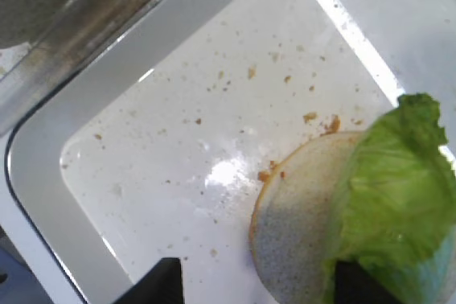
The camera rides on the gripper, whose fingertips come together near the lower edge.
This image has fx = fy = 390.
how much further forward from the jaw tips to the light green lettuce leaf @ x=397, y=193 Answer: approx. 1.5 cm
What's the approach distance from the fingertips to the silver tray @ x=48, y=209? Answer: approx. 8.0 cm
Up or down relative to the camera picture to get the arm pointing at the light green lettuce leaf @ x=397, y=193? Answer: up
Relative to the gripper, how far over to the left or right is the silver tray @ x=48, y=209? Answer: left 10.4 cm
What's the lateral misalignment of the light green lettuce leaf @ x=397, y=193 relative to the jaws? Answer: right 4.4 cm
